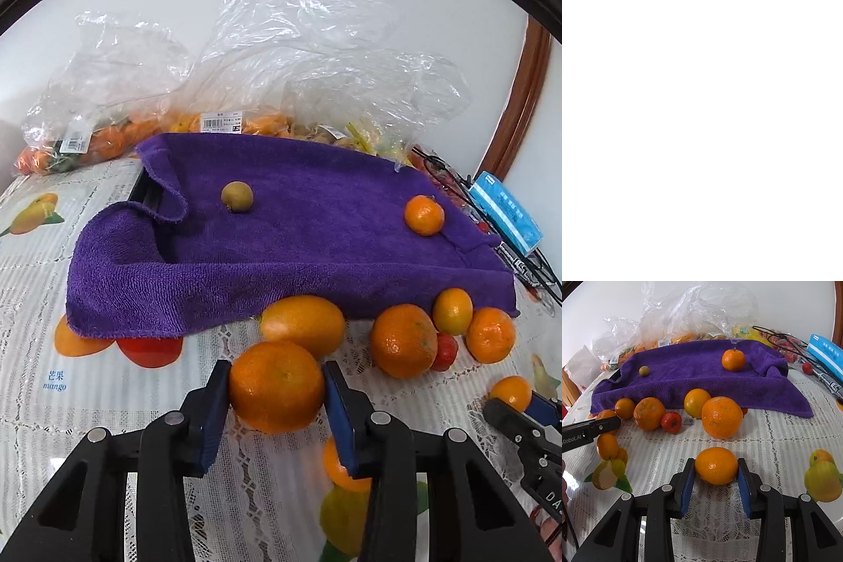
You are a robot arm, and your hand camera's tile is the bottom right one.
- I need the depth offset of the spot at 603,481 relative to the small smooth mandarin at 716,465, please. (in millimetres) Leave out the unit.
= 23
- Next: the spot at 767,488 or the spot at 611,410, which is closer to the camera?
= spot at 767,488
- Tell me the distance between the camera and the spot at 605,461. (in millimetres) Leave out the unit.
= 144
